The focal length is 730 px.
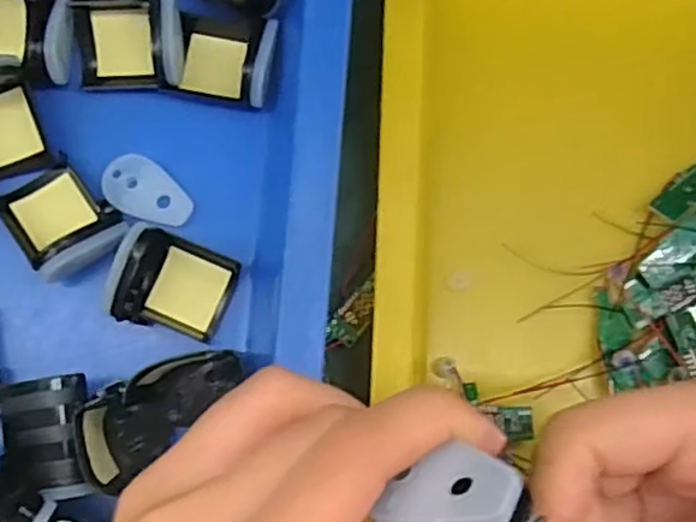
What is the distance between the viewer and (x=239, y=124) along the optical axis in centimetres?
28.1

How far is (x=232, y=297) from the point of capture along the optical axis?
0.274m

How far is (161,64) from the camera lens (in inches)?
10.42

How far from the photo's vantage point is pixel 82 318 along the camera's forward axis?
271 millimetres

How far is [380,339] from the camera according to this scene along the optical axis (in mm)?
254

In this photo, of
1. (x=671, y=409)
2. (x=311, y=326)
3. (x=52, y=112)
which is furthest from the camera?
(x=52, y=112)

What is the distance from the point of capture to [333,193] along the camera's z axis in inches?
9.91

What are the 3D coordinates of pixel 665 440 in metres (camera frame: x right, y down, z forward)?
(0.070, 0.040, 0.164)

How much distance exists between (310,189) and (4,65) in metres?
0.120

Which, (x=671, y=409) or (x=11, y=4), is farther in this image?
(x=11, y=4)

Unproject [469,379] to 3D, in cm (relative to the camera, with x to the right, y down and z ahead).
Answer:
(4.7, 4.6, 28.4)

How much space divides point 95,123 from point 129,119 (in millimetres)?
13

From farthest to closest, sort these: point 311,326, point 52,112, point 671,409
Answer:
point 52,112
point 311,326
point 671,409

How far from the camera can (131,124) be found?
27.7 cm

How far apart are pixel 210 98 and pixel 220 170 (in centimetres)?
2.9

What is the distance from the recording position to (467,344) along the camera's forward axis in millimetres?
285

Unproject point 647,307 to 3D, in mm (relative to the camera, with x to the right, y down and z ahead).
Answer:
(115, 18, 286)

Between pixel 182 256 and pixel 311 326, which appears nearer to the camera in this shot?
pixel 311 326

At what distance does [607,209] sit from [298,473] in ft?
0.650

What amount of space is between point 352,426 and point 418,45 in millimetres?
168

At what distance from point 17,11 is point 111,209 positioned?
0.084 metres

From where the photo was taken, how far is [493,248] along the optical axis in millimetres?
284

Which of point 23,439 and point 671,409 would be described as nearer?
point 671,409
